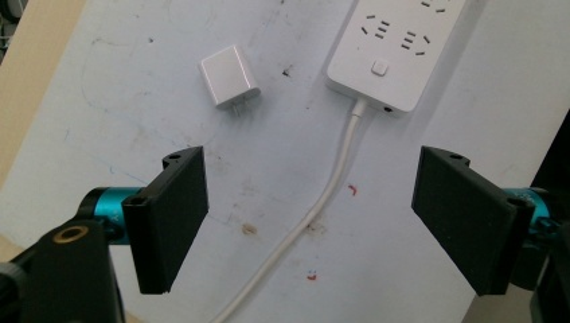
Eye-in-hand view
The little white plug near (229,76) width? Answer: Approximately 4.3 centimeters
